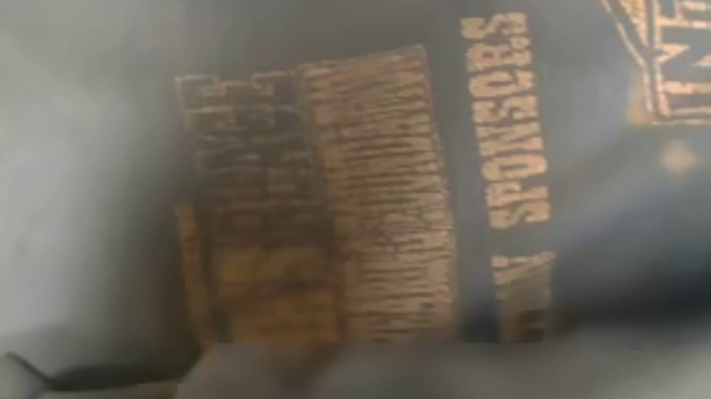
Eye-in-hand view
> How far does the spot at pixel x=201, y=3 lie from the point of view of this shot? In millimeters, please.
165 mm
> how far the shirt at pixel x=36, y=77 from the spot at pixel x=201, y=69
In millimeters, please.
35 mm
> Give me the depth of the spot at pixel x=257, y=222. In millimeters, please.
172 mm
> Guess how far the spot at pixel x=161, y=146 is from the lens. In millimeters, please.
171 mm
